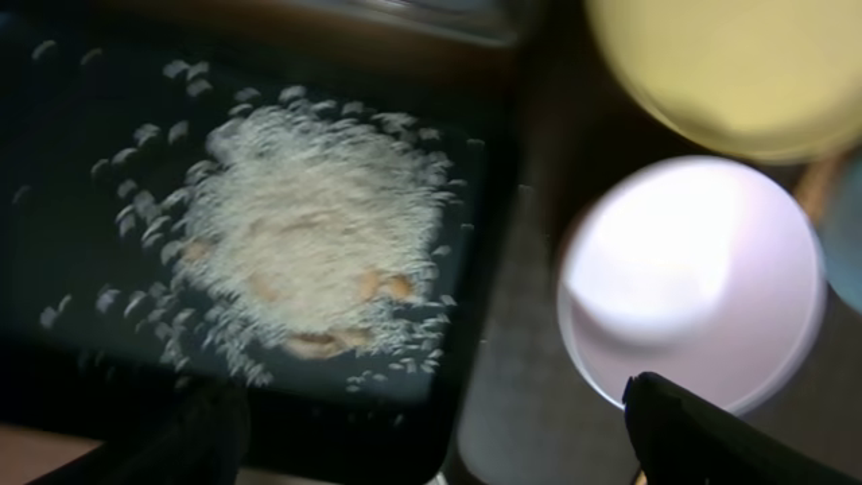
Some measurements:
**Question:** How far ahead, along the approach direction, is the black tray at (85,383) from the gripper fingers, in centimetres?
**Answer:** 10.0 cm

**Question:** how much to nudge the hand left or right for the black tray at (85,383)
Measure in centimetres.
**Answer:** left by 18.2 cm

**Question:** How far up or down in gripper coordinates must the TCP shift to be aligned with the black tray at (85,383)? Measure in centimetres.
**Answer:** down by 9.3 cm

